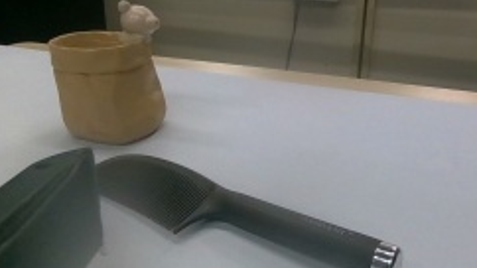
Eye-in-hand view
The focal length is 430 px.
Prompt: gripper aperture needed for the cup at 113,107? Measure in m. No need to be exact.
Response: roughly 0.08 m

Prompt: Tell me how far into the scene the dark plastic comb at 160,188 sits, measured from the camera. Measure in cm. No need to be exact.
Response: roughly 27 cm

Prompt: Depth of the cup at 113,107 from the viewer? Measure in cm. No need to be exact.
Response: roughly 33 cm

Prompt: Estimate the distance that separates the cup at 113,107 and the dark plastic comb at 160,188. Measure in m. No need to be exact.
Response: roughly 0.09 m

